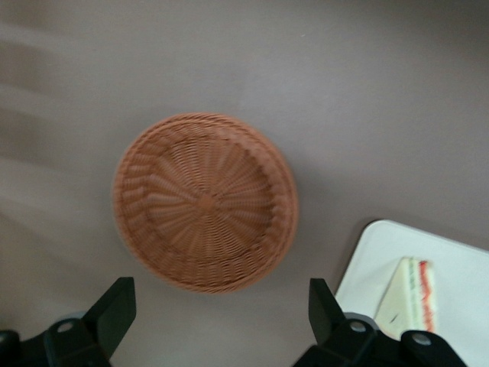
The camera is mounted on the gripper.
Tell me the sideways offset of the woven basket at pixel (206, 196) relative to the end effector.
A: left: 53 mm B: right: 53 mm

A

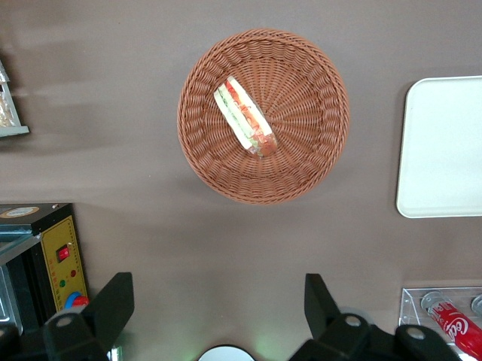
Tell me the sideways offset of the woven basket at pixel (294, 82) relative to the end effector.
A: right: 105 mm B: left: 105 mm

A

